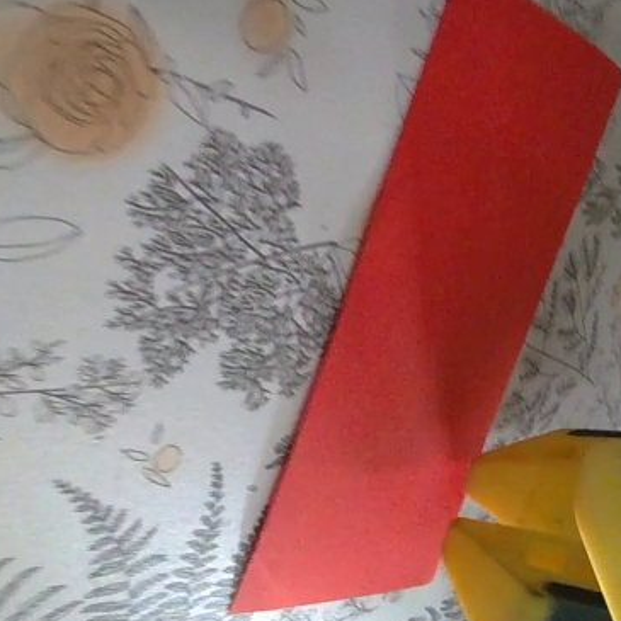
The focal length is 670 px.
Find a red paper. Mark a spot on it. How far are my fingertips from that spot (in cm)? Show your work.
Where the fingertips would meet: pixel (244, 481), depth ≈ 9.4 cm
Red paper: pixel (516, 94), depth ≈ 20.1 cm
Forward = object depth - fingertip depth = 20.1 - 9.4 = 10.7 cm
Right of the fingertips ≈ 8.5 cm
Down from the fingertips ≈ -7.8 cm
Straight-line distance = sqrt(forward^2 + right^2 + down^2) = sqrt(10.7^2 + 8.5^2 + (-7.8)^2) = 15.7 cm
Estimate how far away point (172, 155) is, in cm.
13.6
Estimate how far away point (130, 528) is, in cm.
15.8
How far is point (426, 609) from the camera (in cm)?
26.7
